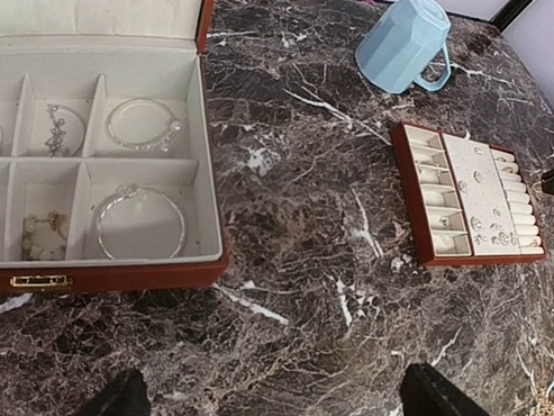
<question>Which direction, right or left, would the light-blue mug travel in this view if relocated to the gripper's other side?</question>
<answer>left</answer>
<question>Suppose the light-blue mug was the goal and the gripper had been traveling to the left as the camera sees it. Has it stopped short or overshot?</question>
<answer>overshot</answer>
